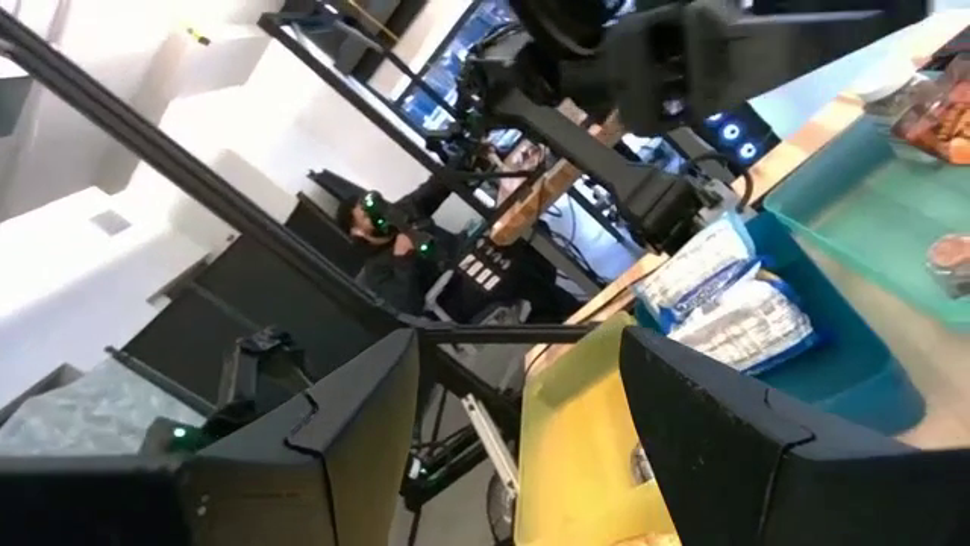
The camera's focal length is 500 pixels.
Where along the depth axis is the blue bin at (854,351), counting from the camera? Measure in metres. 0.417
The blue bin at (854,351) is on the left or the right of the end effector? right
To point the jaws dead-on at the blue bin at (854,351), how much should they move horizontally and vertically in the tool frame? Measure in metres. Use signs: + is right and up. 0.305, -0.156
